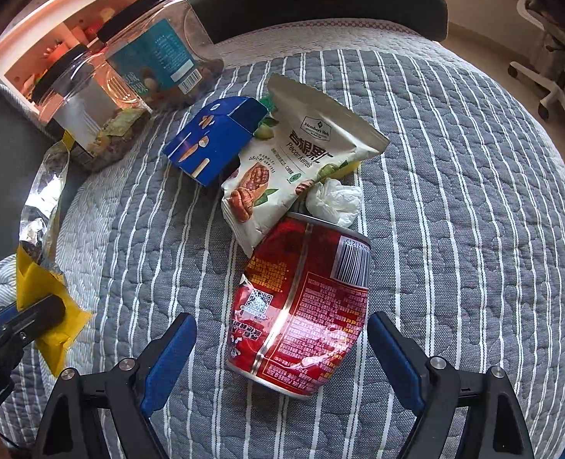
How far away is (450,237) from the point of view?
131mm

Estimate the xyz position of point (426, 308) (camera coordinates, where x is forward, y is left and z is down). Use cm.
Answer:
(11.7, -8.6, 4.5)

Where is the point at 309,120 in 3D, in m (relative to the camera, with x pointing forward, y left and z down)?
(0.127, -0.015, -0.063)

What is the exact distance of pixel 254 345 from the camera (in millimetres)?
94

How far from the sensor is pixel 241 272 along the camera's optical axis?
15.2cm

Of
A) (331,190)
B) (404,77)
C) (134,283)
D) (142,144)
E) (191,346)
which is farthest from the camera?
(142,144)

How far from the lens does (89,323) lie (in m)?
0.162

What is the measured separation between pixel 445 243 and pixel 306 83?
19.4cm

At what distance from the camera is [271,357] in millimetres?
90

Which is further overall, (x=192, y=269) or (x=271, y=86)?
(x=192, y=269)

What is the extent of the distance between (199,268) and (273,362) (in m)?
0.094

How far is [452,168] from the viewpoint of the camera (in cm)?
14.7

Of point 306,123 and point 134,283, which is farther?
point 134,283

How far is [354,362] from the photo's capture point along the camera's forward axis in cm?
11.5

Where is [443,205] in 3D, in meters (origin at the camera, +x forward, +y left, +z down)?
(0.140, -0.113, -0.020)

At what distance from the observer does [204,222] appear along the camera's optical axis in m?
0.172

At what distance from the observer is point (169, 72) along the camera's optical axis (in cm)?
19.0

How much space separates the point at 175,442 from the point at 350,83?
13.66 inches

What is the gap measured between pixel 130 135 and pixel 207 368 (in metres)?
0.272

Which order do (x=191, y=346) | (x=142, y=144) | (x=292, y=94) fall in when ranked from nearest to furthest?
(x=191, y=346) → (x=292, y=94) → (x=142, y=144)

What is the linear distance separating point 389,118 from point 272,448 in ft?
0.866

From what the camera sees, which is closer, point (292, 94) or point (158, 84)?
point (292, 94)

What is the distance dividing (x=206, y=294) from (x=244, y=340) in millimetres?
63
